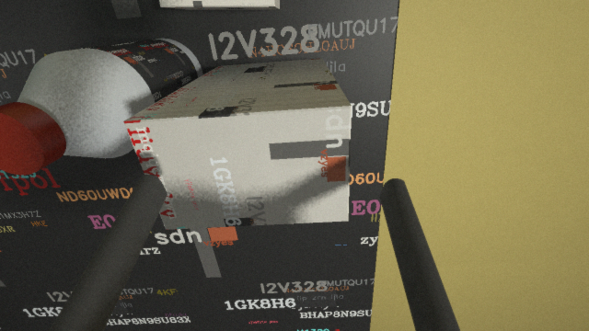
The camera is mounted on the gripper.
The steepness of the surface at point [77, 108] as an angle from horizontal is 60 degrees.
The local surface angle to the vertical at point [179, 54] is 0 degrees.
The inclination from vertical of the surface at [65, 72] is 30 degrees.
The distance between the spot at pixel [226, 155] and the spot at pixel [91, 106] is 3 inches.
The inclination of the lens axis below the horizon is 62 degrees.
